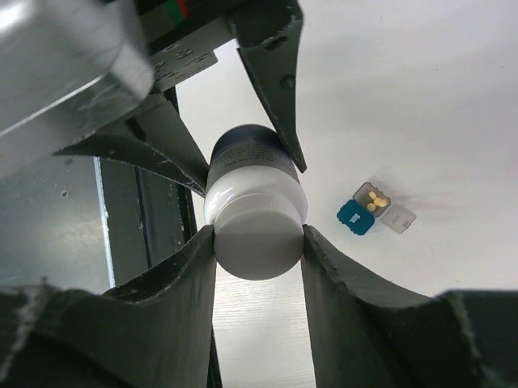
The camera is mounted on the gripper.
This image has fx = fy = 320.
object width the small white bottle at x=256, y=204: 1.9 inches
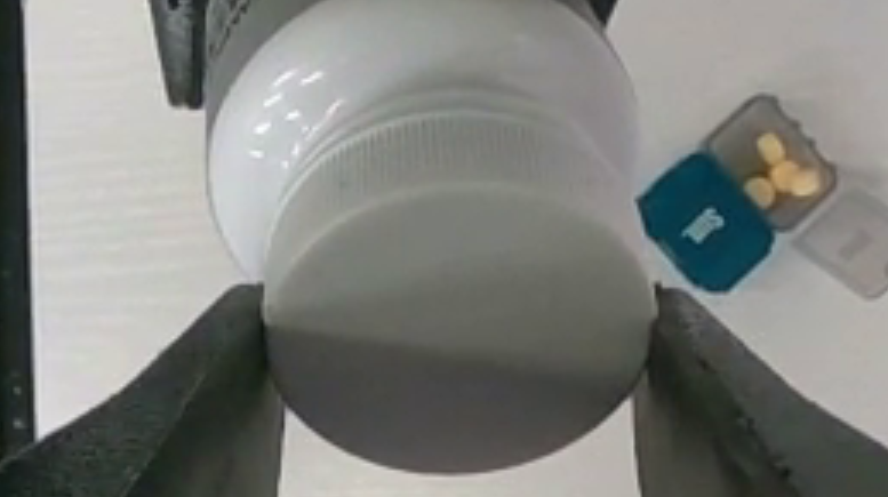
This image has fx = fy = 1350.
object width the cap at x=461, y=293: 1.5 inches
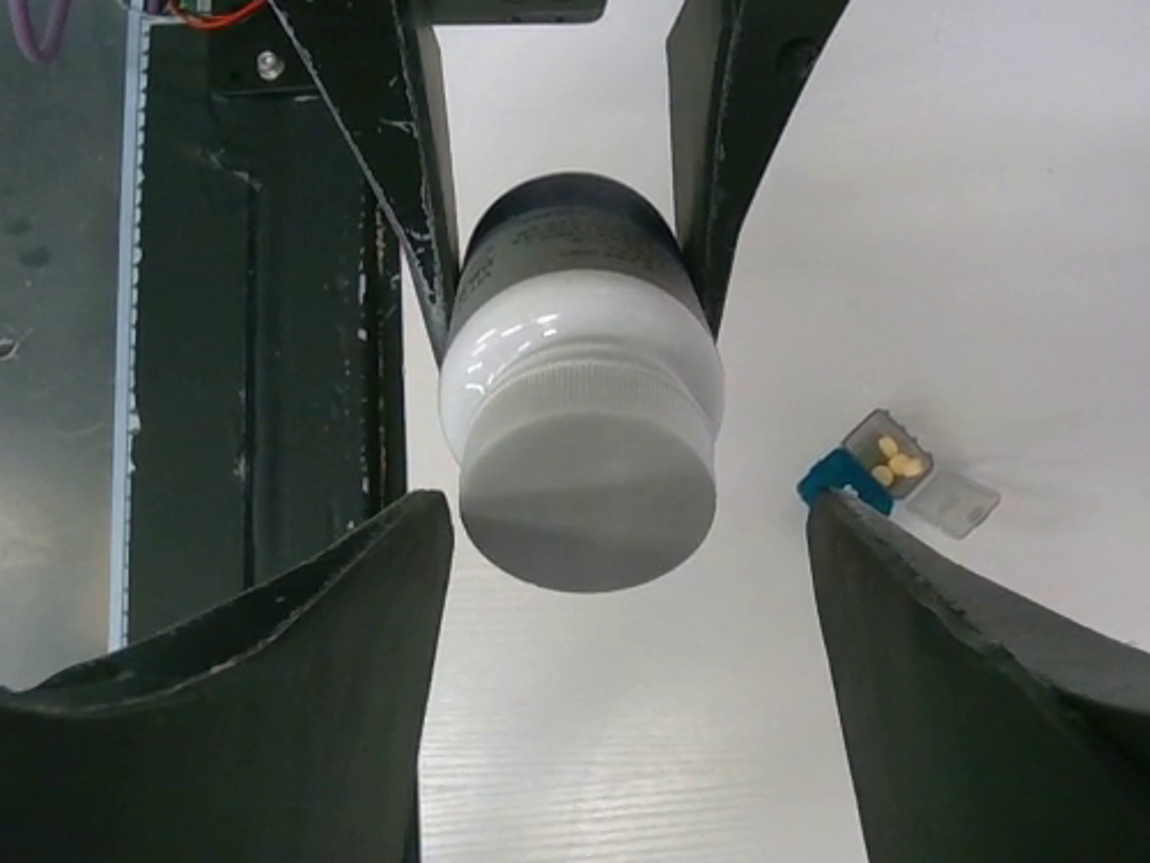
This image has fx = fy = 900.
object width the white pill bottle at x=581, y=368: 1.9 inches
